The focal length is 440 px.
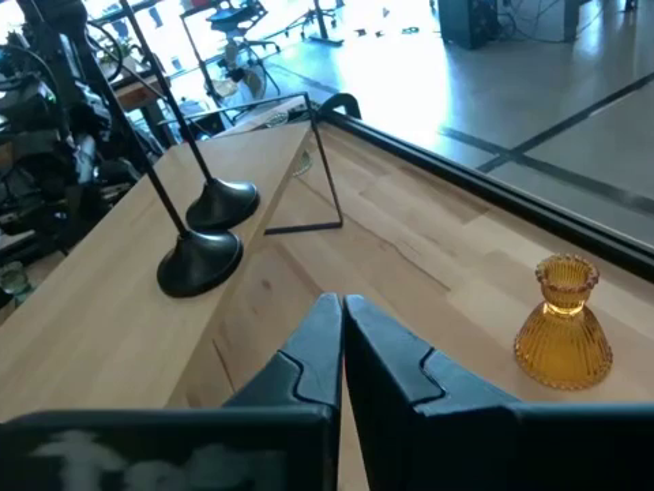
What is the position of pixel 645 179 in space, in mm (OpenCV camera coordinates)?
(1247, -259, 1785)

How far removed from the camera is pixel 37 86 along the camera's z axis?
22.31 inches

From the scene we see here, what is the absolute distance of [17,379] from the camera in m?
0.286

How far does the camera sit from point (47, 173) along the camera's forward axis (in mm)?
537

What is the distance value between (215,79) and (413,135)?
173.0cm

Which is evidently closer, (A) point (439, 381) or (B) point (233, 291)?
(A) point (439, 381)

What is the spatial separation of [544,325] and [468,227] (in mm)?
193

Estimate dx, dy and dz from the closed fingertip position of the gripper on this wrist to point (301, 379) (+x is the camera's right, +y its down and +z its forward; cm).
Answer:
(-0.9, 0.1, -4.5)

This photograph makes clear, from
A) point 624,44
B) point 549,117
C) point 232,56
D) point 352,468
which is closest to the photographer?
point 352,468

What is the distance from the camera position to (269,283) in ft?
1.751

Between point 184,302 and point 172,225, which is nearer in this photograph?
point 184,302

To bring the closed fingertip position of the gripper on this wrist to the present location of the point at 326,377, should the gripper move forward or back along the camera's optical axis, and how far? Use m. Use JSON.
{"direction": "back", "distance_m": 0.044}

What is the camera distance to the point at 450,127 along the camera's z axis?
2.537m

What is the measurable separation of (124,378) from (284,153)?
272mm

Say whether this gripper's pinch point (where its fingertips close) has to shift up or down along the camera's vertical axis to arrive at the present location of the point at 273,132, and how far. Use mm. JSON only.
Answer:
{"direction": "up", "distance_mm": 148}

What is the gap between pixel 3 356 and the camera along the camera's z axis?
31.0 cm

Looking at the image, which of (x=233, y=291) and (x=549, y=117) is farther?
(x=549, y=117)

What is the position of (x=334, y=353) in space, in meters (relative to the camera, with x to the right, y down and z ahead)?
(0.001, 0.018, 0.073)

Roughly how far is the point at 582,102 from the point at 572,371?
248.7cm

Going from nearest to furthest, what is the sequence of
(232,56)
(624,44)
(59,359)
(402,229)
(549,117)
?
(59,359) → (402,229) → (549,117) → (624,44) → (232,56)

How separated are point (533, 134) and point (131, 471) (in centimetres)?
251.7

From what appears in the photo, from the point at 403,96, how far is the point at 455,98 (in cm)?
38.5

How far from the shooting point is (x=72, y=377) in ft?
0.901

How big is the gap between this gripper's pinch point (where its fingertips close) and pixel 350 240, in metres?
0.448

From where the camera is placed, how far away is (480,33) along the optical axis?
11.006ft

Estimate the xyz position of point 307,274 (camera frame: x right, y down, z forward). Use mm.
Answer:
(-24, 35, 526)

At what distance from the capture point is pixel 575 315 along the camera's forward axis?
0.319 metres
